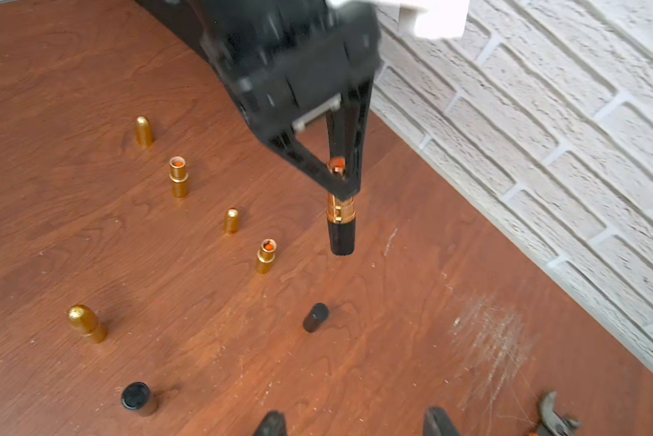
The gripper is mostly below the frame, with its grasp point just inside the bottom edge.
How should I move, left or right, to get my gripper in line with the gold tube located at [84, 320]?
Answer: left
Estimate the distance between the fingertips and the black cap located at [318, 314]. Measure in inches. Round it.
Answer: 12 in
Depth to the gold tube located at [84, 320], please. Measure in inches. Round it.
Answer: 12 in
